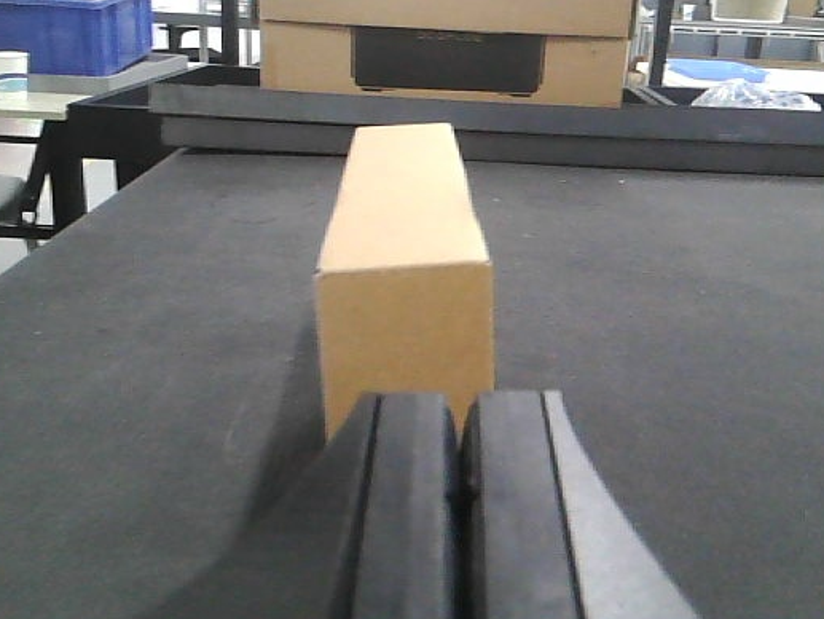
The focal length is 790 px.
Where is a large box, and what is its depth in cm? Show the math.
Location: (405, 268)
Opposite edges: (316, 282), (491, 275)
Size in the image = √((491 − 316)² + (282 − 275)²) = 175 px
Physical size ≈ 5.4 cm
Depth = focal length × physical size / size in the image = 790 × 5.4 / 175 = 24.4 cm
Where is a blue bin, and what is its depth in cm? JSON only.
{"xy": [72, 37], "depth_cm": 159.2}
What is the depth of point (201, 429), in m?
0.42
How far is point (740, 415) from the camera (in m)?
0.47
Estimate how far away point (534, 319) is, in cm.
57.7
